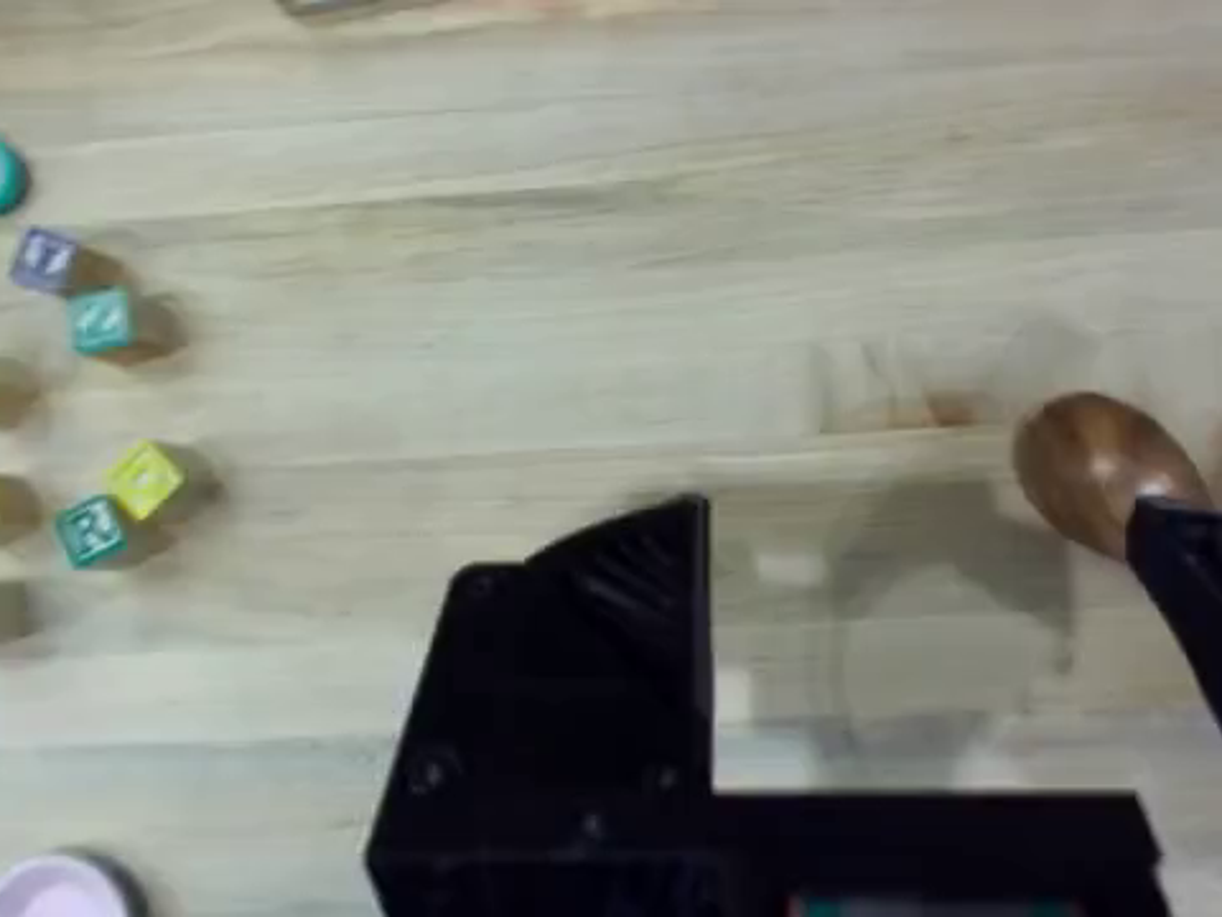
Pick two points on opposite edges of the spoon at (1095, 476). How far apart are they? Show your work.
Actual size ≈ 7.0 cm
Edges: (1040, 514), (1165, 430)
Size in pixels = √((1165 - 1040)² + (514 - 430)²) = 151 px
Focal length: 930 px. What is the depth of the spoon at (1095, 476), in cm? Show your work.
Distance = focal length · actual size / size in pixels = 930 · 7.0 / 151 = 43.1 cm
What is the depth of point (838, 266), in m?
0.475
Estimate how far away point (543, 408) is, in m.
0.477
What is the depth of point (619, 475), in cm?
47.0
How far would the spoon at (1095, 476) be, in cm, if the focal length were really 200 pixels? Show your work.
Distance = focal length · actual size / size in pixels = 200 · 7.0 / 151 = 9.3 cm
